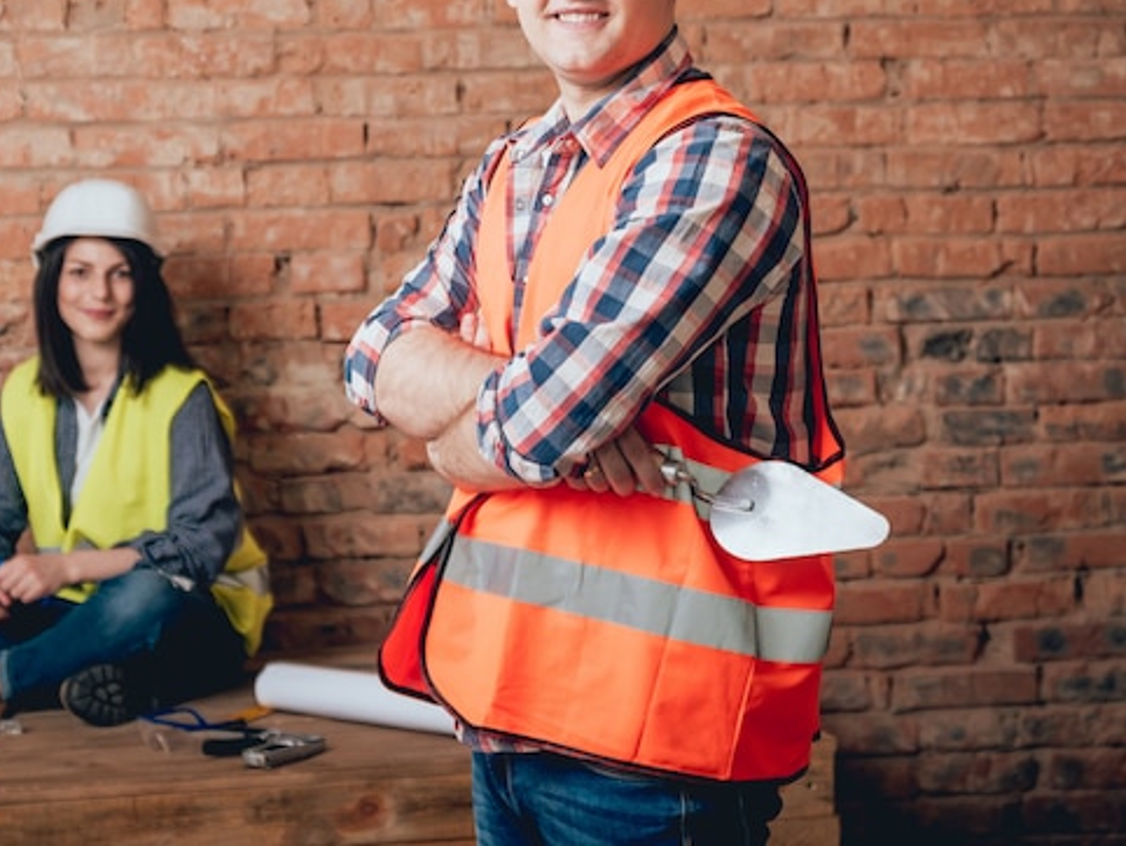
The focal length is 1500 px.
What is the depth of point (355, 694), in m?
2.707
